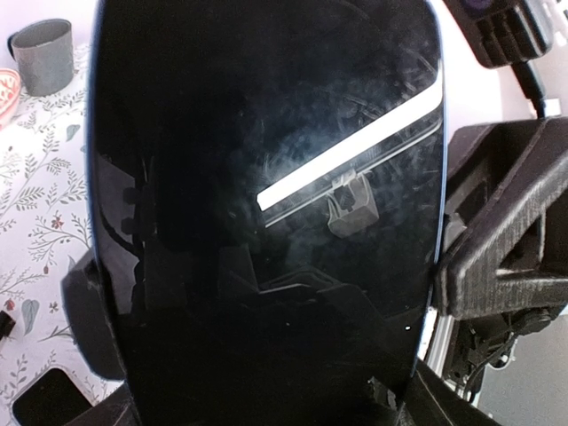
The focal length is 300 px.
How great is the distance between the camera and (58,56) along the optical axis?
30.3cm

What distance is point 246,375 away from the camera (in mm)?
58

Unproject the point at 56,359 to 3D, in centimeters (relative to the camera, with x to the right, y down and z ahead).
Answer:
(-19.2, 12.9, 18.6)

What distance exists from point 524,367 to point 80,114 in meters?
0.75

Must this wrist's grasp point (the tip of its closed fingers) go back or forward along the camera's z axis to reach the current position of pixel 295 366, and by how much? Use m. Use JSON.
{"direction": "back", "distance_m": 0.035}

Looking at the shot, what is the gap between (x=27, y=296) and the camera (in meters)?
0.20

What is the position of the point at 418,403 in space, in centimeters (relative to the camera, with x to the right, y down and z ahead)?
(3.7, 5.3, 6.5)

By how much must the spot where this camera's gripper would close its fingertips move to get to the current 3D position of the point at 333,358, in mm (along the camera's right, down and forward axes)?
(11, -19, -34)

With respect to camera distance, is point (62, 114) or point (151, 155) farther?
point (62, 114)

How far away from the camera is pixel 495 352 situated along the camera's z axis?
0.30 meters

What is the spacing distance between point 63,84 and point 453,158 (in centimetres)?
48.6

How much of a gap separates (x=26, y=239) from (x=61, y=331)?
0.339 ft

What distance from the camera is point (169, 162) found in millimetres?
48

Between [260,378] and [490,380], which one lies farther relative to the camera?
[490,380]

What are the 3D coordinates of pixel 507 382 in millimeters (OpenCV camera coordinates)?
(323, 248, 300)

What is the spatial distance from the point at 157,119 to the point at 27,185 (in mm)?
335

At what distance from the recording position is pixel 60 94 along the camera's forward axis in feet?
1.10

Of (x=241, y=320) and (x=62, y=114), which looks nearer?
(x=241, y=320)

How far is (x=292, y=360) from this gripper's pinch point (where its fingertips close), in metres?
0.04

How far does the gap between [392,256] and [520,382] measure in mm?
489

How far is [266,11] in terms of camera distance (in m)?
0.05

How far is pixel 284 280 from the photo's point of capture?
5.5 cm

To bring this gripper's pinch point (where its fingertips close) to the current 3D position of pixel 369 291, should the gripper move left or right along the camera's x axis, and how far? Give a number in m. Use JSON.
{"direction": "right", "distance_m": 0.018}

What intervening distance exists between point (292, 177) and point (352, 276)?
0.02 m

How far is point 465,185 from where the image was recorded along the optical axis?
7.7cm
